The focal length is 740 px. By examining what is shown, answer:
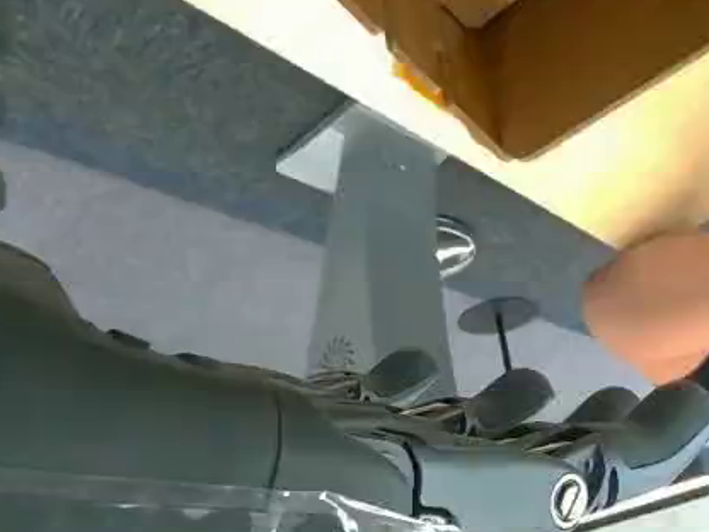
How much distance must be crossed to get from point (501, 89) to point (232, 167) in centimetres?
152.6

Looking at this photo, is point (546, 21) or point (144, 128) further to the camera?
point (144, 128)

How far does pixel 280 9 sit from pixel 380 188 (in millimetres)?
1152

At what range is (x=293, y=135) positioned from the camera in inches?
64.99

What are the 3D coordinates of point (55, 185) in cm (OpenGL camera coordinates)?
(-63.1, 17.8, -172.7)

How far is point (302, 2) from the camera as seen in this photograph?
0.35 meters

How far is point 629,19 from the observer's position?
0.727ft

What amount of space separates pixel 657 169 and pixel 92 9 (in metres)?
1.10

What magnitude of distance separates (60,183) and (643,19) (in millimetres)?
1674

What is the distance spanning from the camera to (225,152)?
5.538 feet

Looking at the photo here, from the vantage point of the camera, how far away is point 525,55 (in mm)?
251

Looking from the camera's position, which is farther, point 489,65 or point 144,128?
point 144,128

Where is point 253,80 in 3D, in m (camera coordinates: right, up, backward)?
(-0.192, 0.364, -1.493)

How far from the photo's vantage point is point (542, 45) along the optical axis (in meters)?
0.25

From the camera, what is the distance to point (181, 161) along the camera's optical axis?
5.573 feet

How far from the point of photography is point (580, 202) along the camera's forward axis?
1.734ft

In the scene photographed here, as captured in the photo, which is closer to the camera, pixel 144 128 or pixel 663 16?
pixel 663 16

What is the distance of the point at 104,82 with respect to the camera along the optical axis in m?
1.47

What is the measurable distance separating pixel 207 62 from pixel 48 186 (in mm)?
522

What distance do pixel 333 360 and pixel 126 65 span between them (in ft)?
2.17

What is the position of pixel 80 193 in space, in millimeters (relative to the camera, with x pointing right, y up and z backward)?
(-593, 164, -1770)
